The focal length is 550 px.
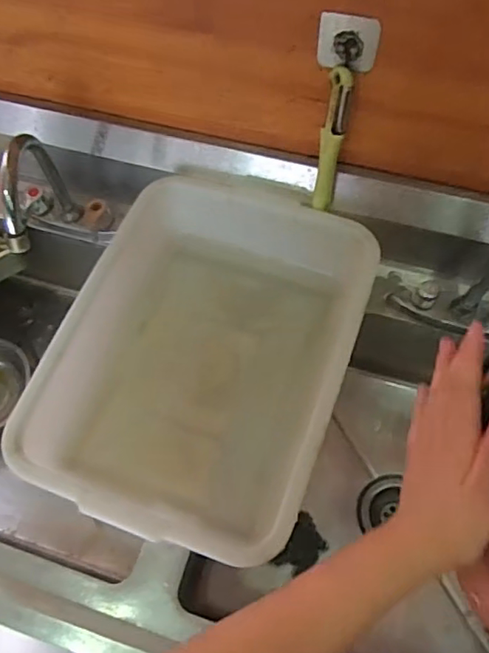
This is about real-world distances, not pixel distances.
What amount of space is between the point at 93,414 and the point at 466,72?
0.524 m

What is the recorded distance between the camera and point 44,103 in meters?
0.727

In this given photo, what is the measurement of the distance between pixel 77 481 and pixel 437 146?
0.521 m

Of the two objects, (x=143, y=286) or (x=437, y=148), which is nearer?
(x=437, y=148)

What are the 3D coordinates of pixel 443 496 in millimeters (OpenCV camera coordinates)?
(126, 108, 352)

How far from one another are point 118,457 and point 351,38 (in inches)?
19.86

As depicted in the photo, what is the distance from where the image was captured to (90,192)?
831mm

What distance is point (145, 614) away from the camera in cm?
56.6

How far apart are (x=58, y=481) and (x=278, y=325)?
32.0 cm

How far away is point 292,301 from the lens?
0.701 metres

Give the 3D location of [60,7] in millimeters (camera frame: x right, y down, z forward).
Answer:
(-197, -341, 576)

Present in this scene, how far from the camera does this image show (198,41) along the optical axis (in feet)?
1.883

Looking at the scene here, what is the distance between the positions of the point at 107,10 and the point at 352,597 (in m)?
0.585

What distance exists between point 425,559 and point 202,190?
1.580ft

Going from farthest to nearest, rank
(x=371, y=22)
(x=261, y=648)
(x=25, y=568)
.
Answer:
(x=25, y=568) → (x=371, y=22) → (x=261, y=648)

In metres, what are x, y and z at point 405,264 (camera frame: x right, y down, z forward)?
(0.215, -0.084, 0.741)

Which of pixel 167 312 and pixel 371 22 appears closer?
pixel 371 22

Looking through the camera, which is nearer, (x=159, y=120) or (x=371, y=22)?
(x=371, y=22)

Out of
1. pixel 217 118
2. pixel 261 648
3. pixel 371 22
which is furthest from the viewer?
pixel 217 118

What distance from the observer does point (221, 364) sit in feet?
2.229

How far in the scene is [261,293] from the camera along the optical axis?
0.708 meters

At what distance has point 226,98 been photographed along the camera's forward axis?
627 millimetres

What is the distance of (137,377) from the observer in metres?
0.659
